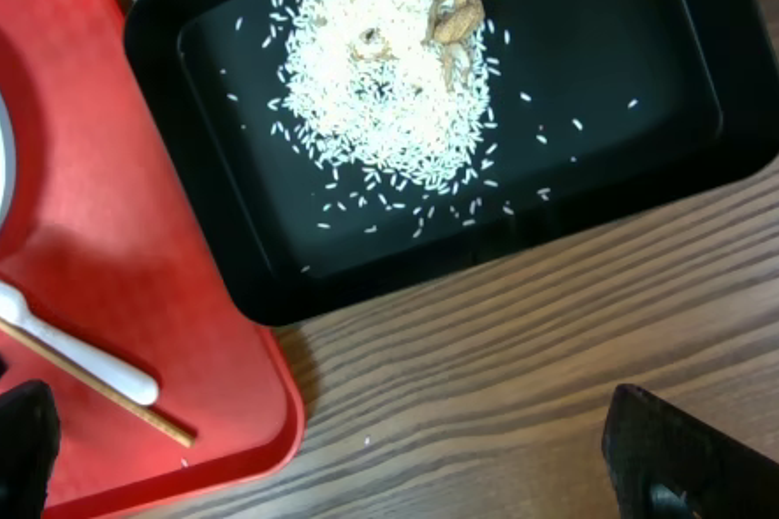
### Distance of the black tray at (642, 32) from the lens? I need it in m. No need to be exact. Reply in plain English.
Roughly 0.27 m.

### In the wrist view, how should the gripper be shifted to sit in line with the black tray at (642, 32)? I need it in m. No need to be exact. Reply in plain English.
0.15 m to the right and 0.03 m up, then it's aligned.

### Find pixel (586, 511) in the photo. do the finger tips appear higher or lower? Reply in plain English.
In the photo, the finger tips appear higher than pixel (586, 511).

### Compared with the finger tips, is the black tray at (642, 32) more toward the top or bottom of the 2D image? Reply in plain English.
The black tray at (642, 32) is closer to the top edge than the finger tips.

